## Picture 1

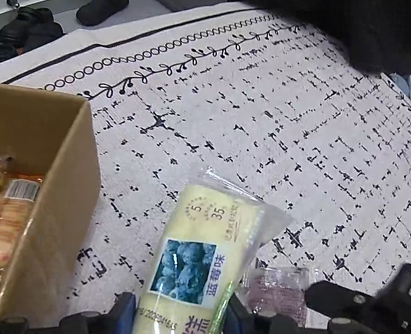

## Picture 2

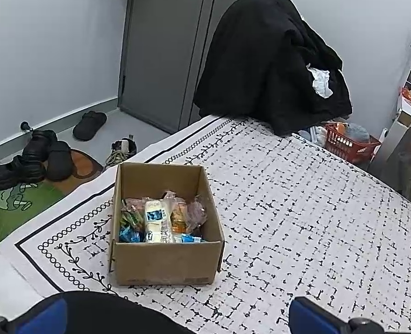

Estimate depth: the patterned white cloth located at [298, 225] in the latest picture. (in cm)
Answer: about 64.2 cm
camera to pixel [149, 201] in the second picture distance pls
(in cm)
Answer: about 55.7 cm
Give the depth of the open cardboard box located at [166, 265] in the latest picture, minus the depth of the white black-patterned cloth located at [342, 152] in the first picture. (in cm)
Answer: 12.0 cm
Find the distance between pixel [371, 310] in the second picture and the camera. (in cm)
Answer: about 48.8 cm
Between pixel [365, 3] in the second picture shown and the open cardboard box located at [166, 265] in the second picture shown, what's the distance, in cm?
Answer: about 117.1 cm
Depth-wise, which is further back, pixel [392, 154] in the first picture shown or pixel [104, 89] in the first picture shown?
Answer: pixel [392, 154] in the first picture shown
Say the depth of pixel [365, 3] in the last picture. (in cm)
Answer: about 106.2 cm
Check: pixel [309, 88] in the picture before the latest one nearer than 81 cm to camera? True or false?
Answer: true
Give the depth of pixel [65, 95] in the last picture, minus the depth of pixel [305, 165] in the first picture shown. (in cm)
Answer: 124.5 cm
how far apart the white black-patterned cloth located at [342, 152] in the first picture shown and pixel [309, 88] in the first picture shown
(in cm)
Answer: about 8.9 cm
